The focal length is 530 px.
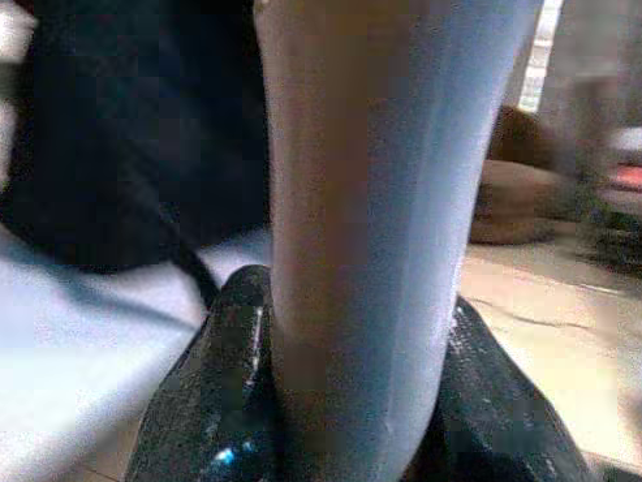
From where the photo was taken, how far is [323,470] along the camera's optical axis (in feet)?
0.200

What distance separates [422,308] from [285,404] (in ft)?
0.065

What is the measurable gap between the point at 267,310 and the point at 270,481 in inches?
0.82

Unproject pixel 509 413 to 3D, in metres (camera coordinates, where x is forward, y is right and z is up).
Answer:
(0.058, 0.020, -0.019)

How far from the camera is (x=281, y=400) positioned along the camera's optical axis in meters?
0.061

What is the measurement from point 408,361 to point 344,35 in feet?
0.111

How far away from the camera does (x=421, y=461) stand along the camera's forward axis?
0.063m

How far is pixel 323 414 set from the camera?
5.8 centimetres

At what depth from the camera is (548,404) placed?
0.063 meters

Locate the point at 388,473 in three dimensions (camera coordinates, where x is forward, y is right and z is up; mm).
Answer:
(61, 8, -27)

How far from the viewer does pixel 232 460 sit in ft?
0.177

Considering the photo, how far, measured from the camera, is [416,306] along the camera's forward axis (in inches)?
2.12

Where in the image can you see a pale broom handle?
(387, 166)

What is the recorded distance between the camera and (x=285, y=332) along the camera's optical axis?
5.8cm
